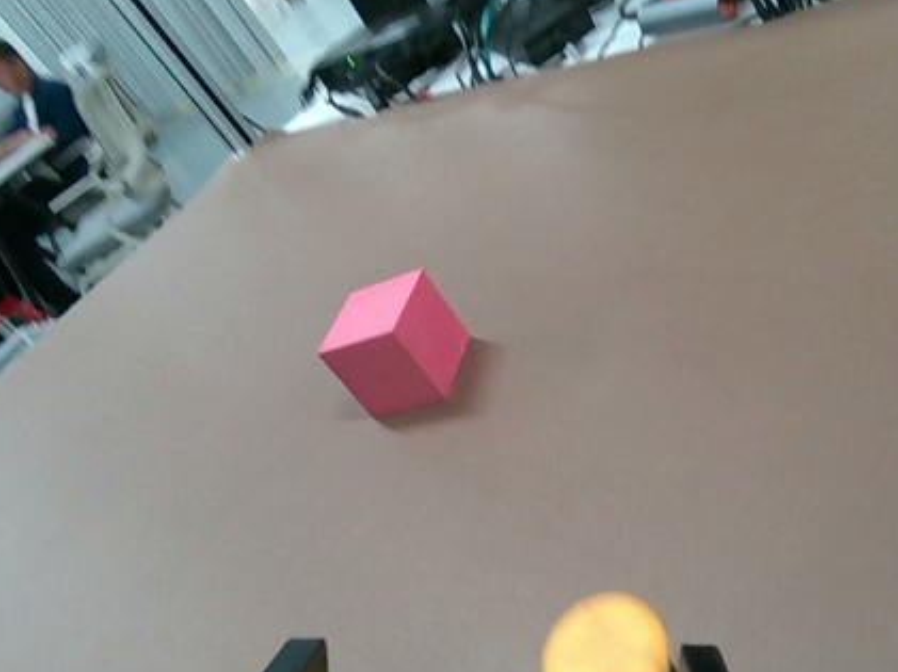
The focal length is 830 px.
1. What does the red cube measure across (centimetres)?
8.0 cm.
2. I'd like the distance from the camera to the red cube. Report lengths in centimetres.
47.2 cm.
